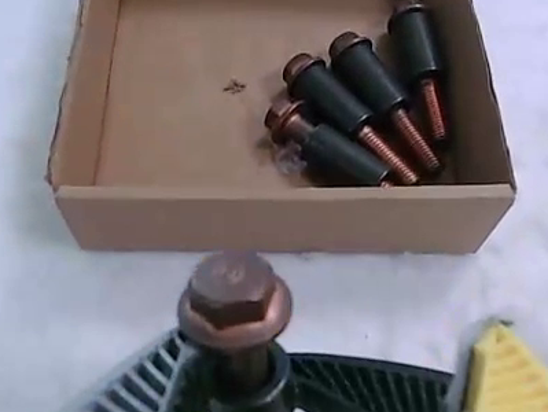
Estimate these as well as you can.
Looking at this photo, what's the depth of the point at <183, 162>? That's 25.3 cm.
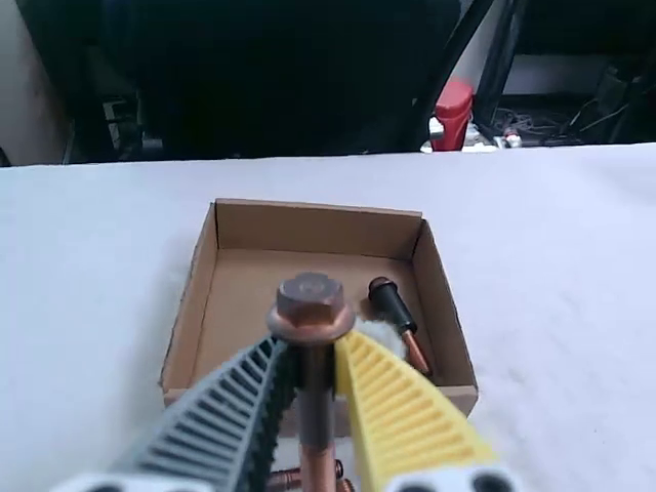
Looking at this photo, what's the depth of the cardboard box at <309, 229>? That's 35.2 cm.
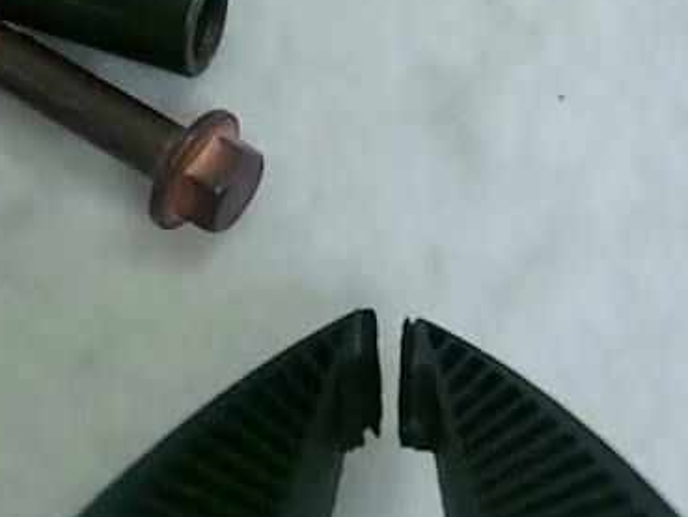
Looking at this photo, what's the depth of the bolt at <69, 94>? That's 13.4 cm.
